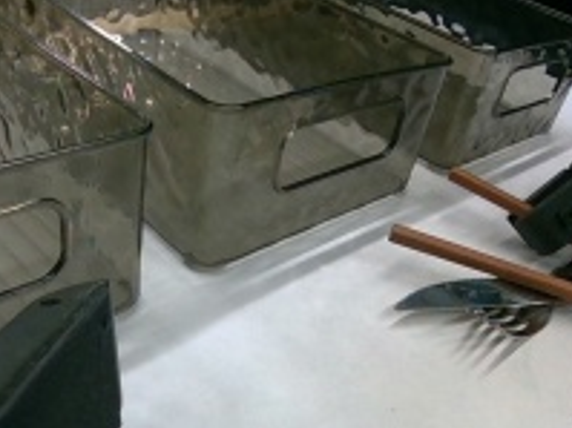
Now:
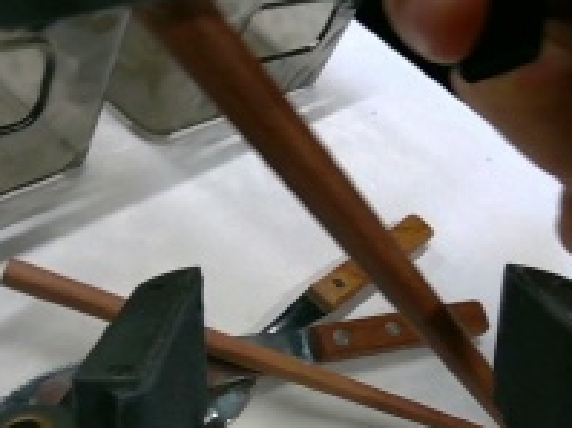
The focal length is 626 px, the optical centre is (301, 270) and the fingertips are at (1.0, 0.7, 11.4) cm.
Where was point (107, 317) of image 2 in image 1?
[461, 261]
